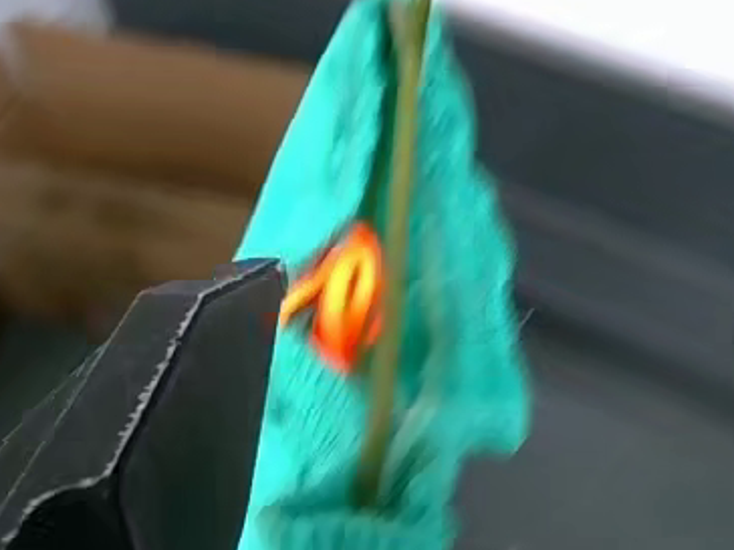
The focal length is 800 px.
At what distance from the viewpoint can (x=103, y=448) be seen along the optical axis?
64 mm

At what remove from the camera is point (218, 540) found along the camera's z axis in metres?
0.08

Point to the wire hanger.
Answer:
(400, 107)

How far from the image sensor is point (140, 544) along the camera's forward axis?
0.07 m

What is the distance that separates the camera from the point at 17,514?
60 mm

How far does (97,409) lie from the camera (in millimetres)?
67

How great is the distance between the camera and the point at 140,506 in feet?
0.21

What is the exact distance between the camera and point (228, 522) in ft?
0.28

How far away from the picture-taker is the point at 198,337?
0.08m
